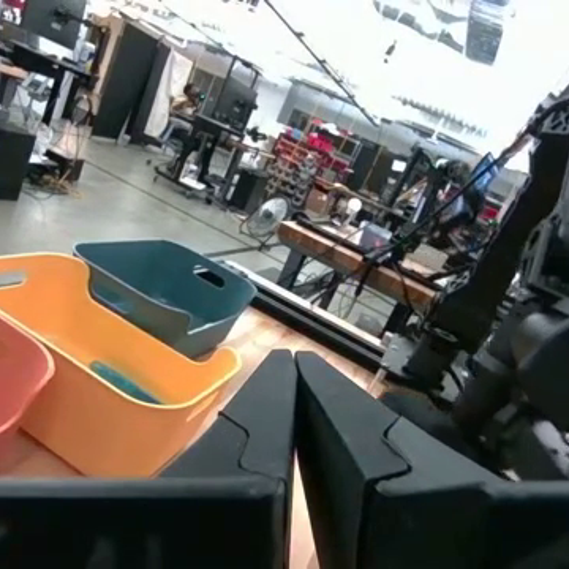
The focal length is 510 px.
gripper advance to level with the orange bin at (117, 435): 16.6 cm
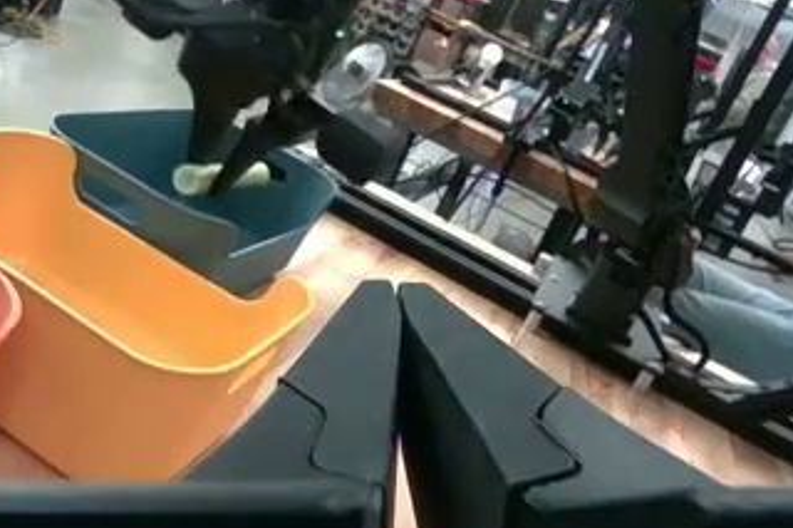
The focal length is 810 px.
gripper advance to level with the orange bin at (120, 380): 16.5 cm
